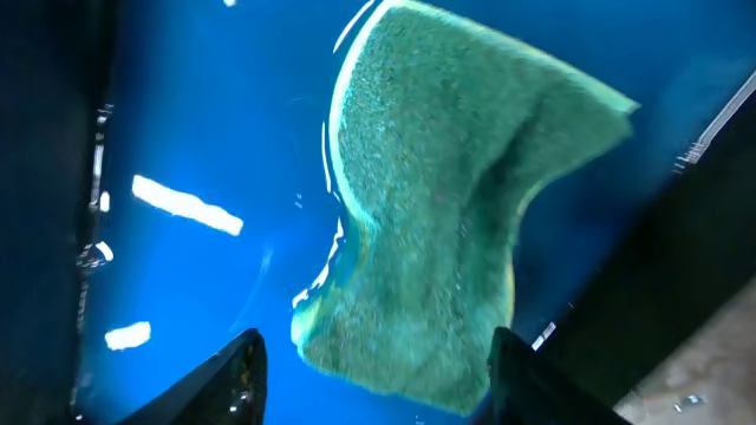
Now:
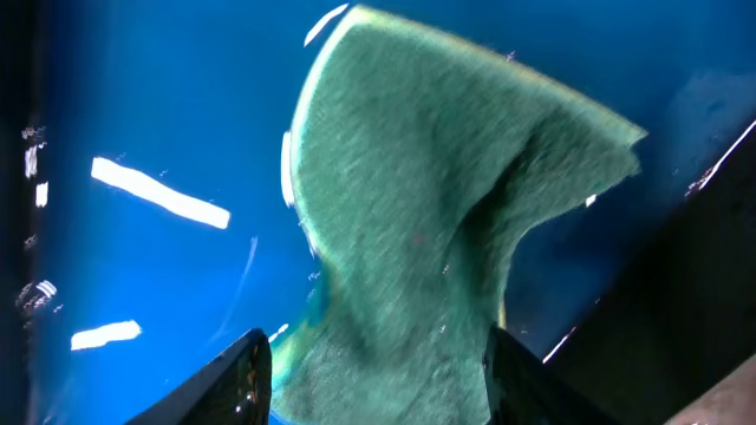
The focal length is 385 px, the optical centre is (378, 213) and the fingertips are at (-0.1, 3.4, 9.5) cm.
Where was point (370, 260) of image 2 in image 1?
[398, 212]
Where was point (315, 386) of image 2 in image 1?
[344, 338]
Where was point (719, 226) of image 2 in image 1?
[709, 193]
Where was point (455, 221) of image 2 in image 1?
[472, 178]
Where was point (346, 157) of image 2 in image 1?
[382, 119]
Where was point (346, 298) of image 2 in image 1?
[374, 252]
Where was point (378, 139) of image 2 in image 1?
[409, 103]
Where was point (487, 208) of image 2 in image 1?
[500, 166]
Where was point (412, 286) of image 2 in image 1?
[433, 238]
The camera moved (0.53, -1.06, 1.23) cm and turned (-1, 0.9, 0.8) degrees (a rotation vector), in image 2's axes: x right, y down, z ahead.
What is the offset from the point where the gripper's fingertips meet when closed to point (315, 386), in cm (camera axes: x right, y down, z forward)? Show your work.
Same point in image 1: (344, 338)
Lens distortion: small
With the camera's turn undone = (344, 338) rotated by (1, -0.9, -0.8) degrees = (340, 331)
Shift in y = 331 - 386 = -55 px
Pixels from centre = 331 - 213 = 118 px
Depth = (focal length * move down - pixels from centre * move ahead) / shift = (385 * (-1.06) - 118 * 1.23) / (-55) = (-408.1 - 145.14) / (-55) = -553.24 / (-55) = 10.1 cm
Right of the camera = (x - centre x) * depth / focal length = (315 - 378) * 10.1 / 385 = -1.7 cm
Down from the camera = (y - centre y) * depth / focal length = (386 - 213) * 10.1 / 385 = 4.5 cm
From the fingertips = (right, down, depth) - fingertips = (-1.7, 4.5, 10.1) - (-0.1, 3.4, 9.5) = (-1.6, 1.1, 0.6) cm
Between the fingers? maybe
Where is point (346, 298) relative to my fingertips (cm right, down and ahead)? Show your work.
Same point in image 1: (374, 252)
Lens distortion: small
With the camera's turn undone = (374, 252) rotated by (1, -0.9, -0.8) degrees = (368, 245)
Shift in y = 245 - 298 = -53 px
Pixels from centre = 245 - 213 = 32 px
Depth = (focal length * move down - pixels from centre * move ahead) / shift = (385 * (-1.06) - 32 * 1.23) / (-53) = (-408.1 - 39.36) / (-53) = -447.46 / (-53) = 8.4 cm
Right of the camera = (x - centre x) * depth / focal length = (346 - 378) * 8.4 / 385 = -0.7 cm
Down from the camera = (y - centre y) * depth / focal length = (298 - 213) * 8.4 / 385 = 1.9 cm
From the fingertips = (right, down, depth) - fingertips = (-0.7, 1.9, 8.4) - (-0.1, 3.4, 9.5) = (-0.6, -1.5, -1.1) cm
Between the fingers? no
